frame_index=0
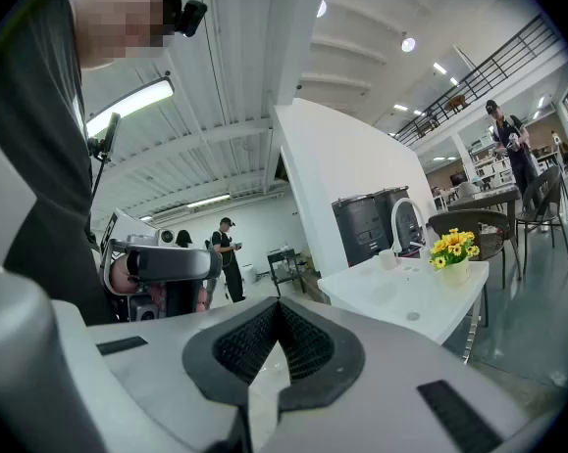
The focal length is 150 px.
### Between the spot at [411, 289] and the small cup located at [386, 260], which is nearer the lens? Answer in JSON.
{"value": "spot at [411, 289]"}

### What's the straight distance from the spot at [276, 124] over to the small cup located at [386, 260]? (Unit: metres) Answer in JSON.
{"value_m": 1.86}

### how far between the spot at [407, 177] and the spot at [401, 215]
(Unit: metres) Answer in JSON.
{"value_m": 1.85}

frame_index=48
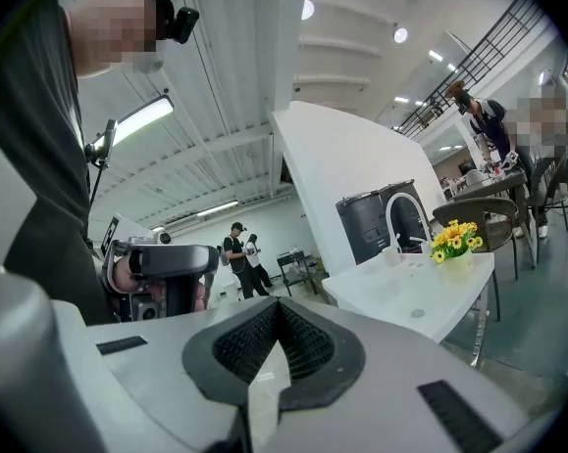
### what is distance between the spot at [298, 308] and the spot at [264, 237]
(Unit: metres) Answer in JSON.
{"value_m": 4.09}

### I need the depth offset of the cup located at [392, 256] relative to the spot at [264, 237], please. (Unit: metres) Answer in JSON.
{"value_m": -3.43}

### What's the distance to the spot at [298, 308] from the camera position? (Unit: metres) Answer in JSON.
{"value_m": 0.09}

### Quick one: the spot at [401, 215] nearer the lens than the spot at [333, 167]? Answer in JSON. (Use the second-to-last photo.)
{"value": true}

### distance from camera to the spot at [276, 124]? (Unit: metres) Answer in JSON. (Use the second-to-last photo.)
{"value_m": 1.64}

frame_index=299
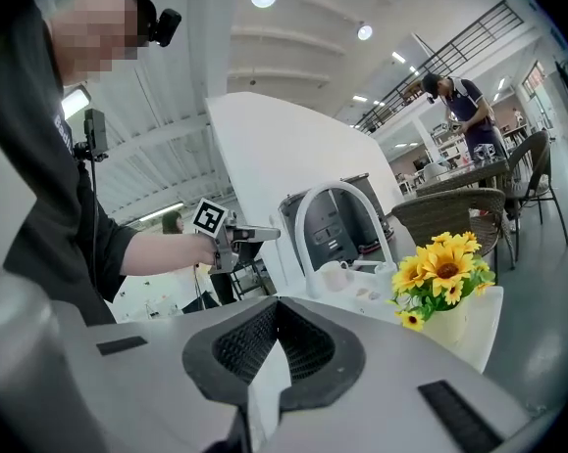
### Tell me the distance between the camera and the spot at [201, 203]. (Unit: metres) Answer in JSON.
{"value_m": 0.28}

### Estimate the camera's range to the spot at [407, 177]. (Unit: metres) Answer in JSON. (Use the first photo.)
{"value_m": 2.82}

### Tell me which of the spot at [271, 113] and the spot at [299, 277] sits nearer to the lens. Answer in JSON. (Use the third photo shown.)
{"value": "spot at [299, 277]"}

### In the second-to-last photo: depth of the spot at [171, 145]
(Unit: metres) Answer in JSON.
{"value_m": 1.71}

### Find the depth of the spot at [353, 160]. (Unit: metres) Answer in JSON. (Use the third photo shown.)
{"value_m": 2.81}

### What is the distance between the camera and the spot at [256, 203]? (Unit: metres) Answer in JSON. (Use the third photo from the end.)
{"value_m": 4.24}

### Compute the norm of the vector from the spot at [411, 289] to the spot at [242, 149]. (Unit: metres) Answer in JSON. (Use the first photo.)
{"value_m": 2.97}

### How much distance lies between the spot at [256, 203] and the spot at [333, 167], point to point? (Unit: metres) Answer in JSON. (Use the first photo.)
{"value_m": 2.52}

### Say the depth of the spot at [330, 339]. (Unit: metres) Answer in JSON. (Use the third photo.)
{"value_m": 0.06}

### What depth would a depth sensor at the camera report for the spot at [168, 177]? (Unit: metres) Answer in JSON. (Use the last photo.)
{"value_m": 2.43}

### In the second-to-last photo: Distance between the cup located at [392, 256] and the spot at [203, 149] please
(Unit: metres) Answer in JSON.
{"value_m": 2.56}

